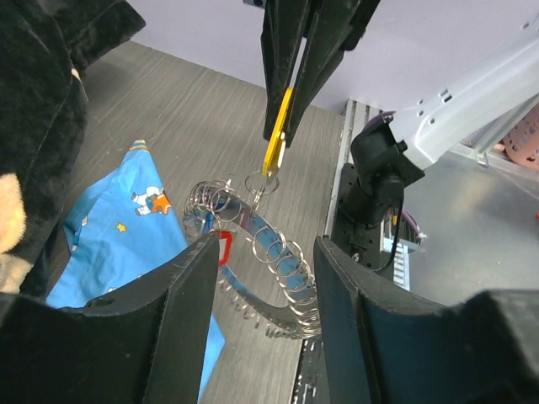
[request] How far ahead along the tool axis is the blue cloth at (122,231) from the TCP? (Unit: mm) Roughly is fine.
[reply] 129 millimetres
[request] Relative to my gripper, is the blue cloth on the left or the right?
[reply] left
